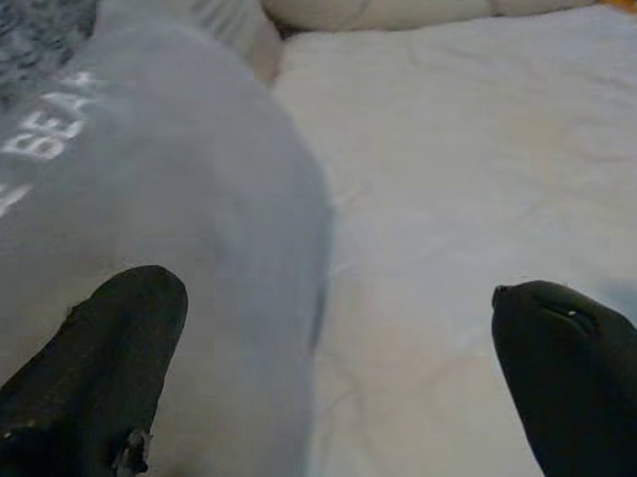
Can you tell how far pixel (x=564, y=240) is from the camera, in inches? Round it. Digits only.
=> 18
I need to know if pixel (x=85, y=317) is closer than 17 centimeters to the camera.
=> Yes
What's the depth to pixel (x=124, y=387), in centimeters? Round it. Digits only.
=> 7
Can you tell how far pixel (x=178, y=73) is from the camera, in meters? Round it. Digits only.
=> 0.28
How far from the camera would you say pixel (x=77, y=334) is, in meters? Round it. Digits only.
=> 0.07
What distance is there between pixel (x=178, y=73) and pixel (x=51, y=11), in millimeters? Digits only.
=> 152
